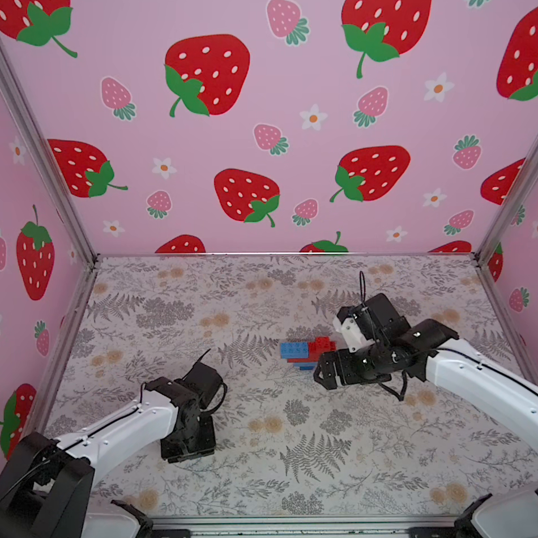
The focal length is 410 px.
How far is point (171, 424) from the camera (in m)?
0.609
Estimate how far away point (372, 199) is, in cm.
112.4
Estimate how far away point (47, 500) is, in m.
0.492
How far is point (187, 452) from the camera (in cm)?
76.5
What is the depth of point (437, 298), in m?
1.142
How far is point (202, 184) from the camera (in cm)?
109.3
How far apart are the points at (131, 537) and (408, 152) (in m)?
0.992
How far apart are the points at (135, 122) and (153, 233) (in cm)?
33.5
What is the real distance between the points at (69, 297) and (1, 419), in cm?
40.6
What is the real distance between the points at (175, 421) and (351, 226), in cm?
79.1
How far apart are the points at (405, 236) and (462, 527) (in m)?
0.792
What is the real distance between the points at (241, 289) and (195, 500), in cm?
54.5
